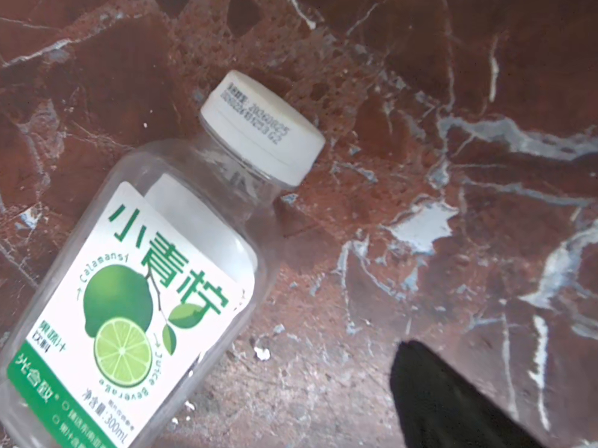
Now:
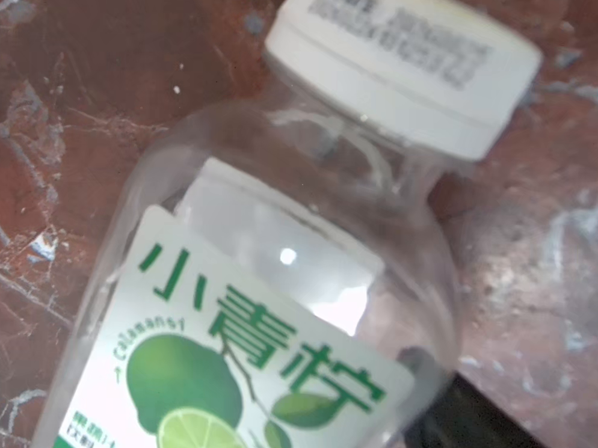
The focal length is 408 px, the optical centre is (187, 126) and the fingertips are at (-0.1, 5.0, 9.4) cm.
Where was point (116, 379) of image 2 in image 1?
[77, 296]
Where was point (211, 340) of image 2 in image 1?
[142, 268]
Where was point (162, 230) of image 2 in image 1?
[127, 197]
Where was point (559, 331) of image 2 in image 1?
[343, 320]
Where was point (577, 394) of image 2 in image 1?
[350, 366]
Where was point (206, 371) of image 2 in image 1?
[135, 290]
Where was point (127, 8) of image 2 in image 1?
[125, 69]
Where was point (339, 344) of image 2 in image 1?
[209, 270]
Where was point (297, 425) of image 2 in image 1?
[181, 326]
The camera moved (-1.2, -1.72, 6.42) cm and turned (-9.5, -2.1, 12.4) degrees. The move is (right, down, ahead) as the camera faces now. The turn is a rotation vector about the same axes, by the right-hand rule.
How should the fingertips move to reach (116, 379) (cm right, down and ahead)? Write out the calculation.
In image 1: (77, 296)
Lens distortion: small
Without the rotation = (77, 296) rotated by (9.5, 2.1, -12.4) degrees = (128, 237)
Shift in y = 237 - 379 = -142 px
Pixels from centre = 237 - 126 = 111 px
Depth = (focal length · move down - pixels from centre · move ahead) / shift = (408 · (-1.72) - 111 · 6.42) / (-142) = (-701.76 - 712.62) / (-142) = -1414.38 / (-142) = 10.0 cm
Right of the camera ≈ -1.7 cm
Down from the camera ≈ 5.8 cm
Offset = (right, down, depth) - fingertips = (-1.7, 5.8, 10.0) - (-0.1, 5.0, 9.4) = (-1.6, 0.8, 0.6) cm
Is that point where the fingertips would close? yes
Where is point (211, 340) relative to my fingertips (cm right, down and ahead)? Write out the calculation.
In image 1: (142, 268)
Lens distortion: small
Without the rotation = (142, 268) rotated by (9.5, 2.1, -12.4) degrees = (182, 200)
Shift in y = 200 - 340 = -140 px
Pixels from centre = 200 - 126 = 74 px
Depth = (focal length · move down - pixels from centre · move ahead) / shift = (408 · (-1.72) - 74 · 6.42) / (-140) = (-701.76 - 475.08) / (-140) = -1176.84 / (-140) = 8.4 cm
Right of the camera ≈ 0.5 cm
Down from the camera ≈ 4.2 cm
Offset = (right, down, depth) - fingertips = (0.5, 4.2, 8.4) - (-0.1, 5.0, 9.4) = (0.6, -0.8, -1.0) cm
Is that point where the fingertips would close? maybe
